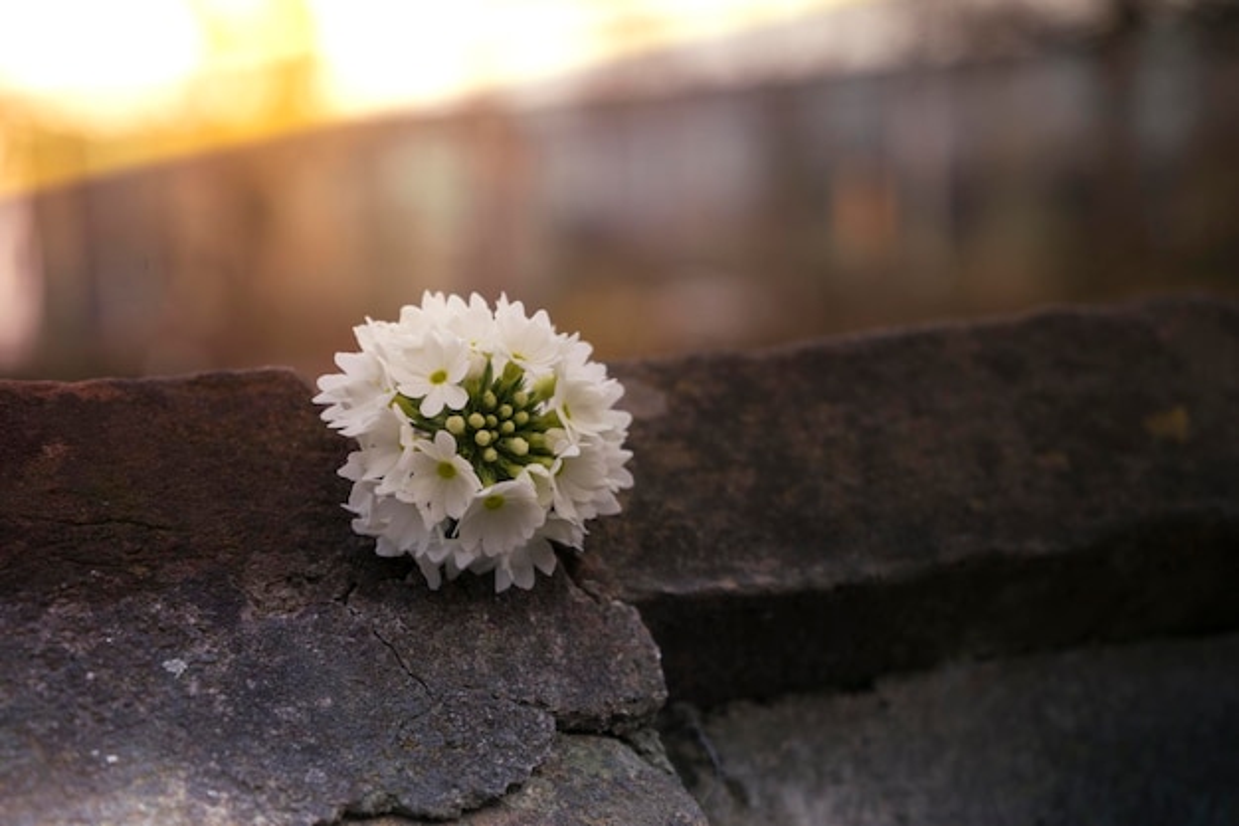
In this image, the depth of the white flower bouquet at (477, 436) is roughly 36.3 centimetres.
Between the point at (539, 347) and the point at (974, 525), the one that lies farther from the camera is the point at (974, 525).
When the point at (357, 553) and the point at (1075, 389) are compared by camera distance, the farther is the point at (1075, 389).
The distance separating the point at (1075, 389) and the white flower bouquet at (477, 436) is roughly 19.1 centimetres.
